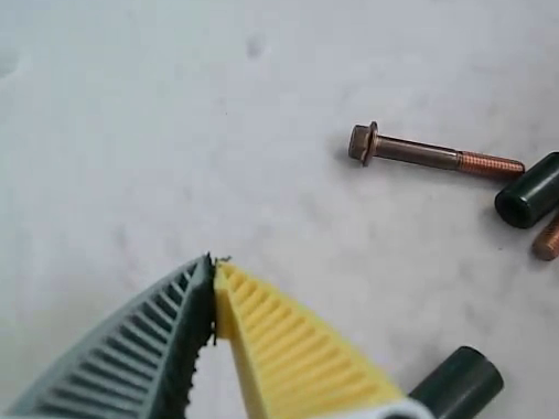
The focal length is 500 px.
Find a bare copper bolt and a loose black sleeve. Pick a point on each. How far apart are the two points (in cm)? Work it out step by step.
Bare copper bolt: at (432, 153), depth ≈ 21.3 cm
Loose black sleeve: at (460, 384), depth ≈ 16.2 cm
Difference in the image plane ≈ 7.7 cm
Depth difference = 21.3 - 16.2 = 5.1 cm
Straight-line distance = sqrt(difference in the image plane^2 + depth difference^2) = sqrt(7.7^2 + 5.1^2) = 9.2 cm
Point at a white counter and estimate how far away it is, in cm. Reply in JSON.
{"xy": [113, 68], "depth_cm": 26.8}
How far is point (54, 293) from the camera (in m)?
0.20
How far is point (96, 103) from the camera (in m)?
0.26
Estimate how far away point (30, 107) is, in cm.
25.8
